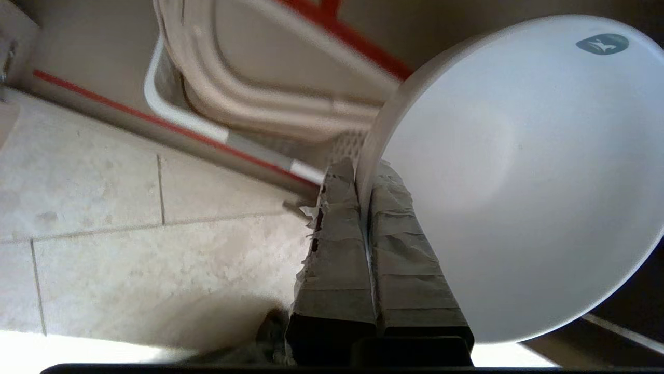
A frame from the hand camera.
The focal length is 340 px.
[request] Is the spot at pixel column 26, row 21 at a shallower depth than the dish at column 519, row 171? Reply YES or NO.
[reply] NO
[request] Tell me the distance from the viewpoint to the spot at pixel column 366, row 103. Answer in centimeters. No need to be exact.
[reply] 28 cm
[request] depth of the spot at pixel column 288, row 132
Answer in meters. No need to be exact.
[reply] 0.39 m
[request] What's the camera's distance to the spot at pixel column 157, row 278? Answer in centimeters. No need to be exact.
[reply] 60 cm
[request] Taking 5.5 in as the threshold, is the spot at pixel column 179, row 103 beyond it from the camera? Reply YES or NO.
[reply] YES
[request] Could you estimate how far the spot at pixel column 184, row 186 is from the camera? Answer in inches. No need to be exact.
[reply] 23 in
